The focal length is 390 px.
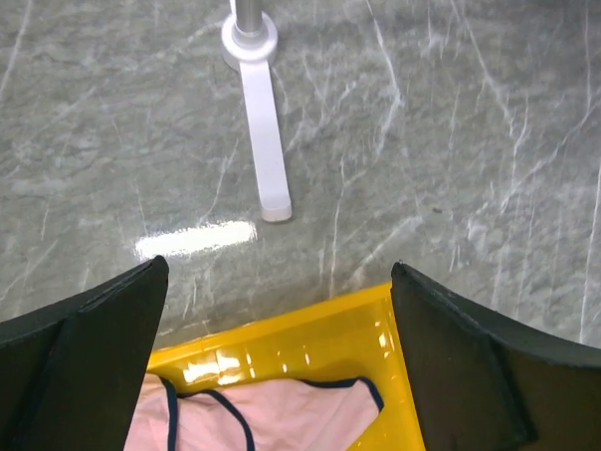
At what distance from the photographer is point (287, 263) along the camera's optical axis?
0.39 m

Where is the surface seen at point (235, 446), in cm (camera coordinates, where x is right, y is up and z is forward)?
(-5.7, -19.4, 33.9)

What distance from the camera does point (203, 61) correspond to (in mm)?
402

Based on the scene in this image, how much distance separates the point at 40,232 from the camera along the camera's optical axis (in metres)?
0.37

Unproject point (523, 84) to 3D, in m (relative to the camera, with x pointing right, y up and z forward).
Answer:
(0.257, 0.163, 0.447)

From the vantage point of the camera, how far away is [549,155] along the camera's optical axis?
442 mm

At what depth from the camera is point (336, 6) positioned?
0.43 meters

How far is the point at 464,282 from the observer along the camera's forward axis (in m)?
0.41

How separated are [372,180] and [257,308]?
0.18 m

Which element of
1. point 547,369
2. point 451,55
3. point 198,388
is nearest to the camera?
point 547,369

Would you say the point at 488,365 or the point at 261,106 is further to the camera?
the point at 261,106

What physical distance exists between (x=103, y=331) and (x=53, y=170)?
343 mm

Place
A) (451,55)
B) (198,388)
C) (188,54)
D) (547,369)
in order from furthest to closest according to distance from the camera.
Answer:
1. (451,55)
2. (188,54)
3. (198,388)
4. (547,369)

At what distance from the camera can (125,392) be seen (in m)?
0.11

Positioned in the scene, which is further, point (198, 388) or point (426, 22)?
point (426, 22)

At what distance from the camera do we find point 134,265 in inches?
14.72

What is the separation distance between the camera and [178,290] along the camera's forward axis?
37.7cm

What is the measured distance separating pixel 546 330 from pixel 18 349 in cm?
48.0

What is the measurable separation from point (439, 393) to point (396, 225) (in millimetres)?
320

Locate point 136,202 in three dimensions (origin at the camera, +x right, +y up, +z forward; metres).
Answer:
(-0.161, 0.023, 0.380)

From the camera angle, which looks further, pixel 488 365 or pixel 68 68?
pixel 68 68

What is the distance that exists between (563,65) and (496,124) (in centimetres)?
11.9

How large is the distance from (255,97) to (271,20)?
79mm
